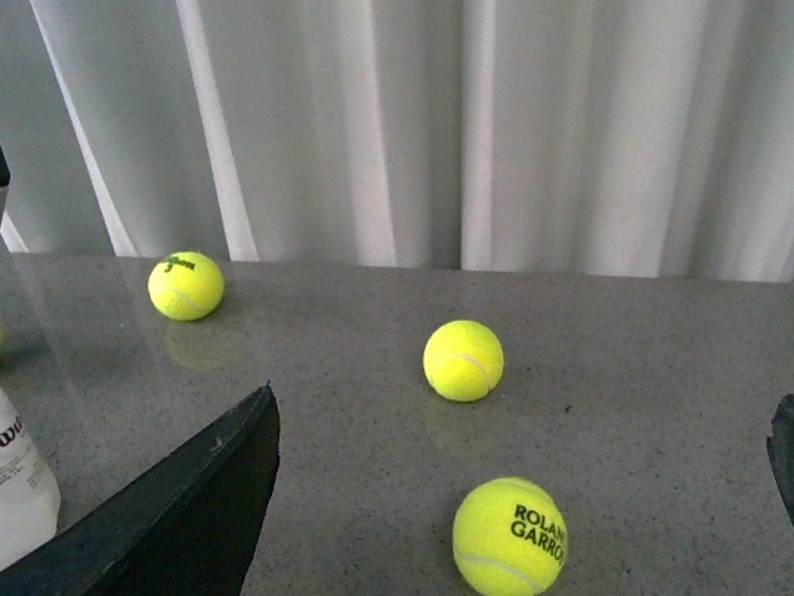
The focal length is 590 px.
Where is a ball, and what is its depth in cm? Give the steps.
Position in the image: (509, 540)
Opposite edges: (457, 568), (559, 512)
Span in pixels = √((559 - 457)² + (568 - 512)²) = 116 px
Actual span ≈ 6.6 cm
Distance = focal length · actual span / span in pixels = 590 · 6.6 / 116 = 33.6 cm
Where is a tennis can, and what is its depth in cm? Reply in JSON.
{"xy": [15, 473], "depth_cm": 32.9}
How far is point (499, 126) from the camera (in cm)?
60.0
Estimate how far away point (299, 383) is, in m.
0.52
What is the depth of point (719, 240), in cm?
70.8
